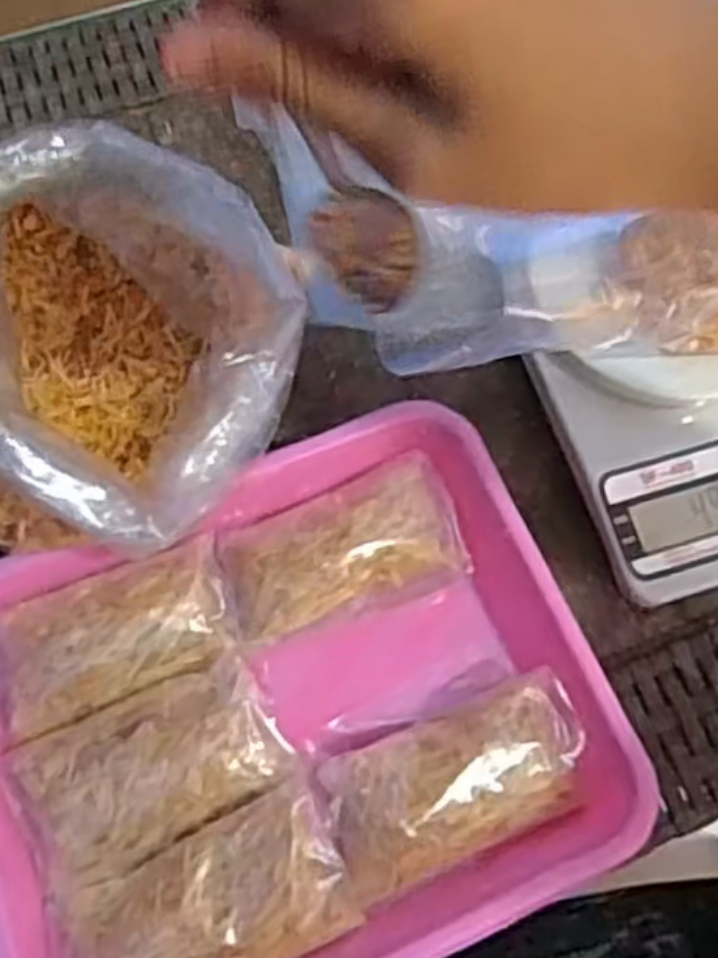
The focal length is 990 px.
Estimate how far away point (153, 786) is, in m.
0.339
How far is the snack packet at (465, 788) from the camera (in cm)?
35.4
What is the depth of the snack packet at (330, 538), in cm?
38.7
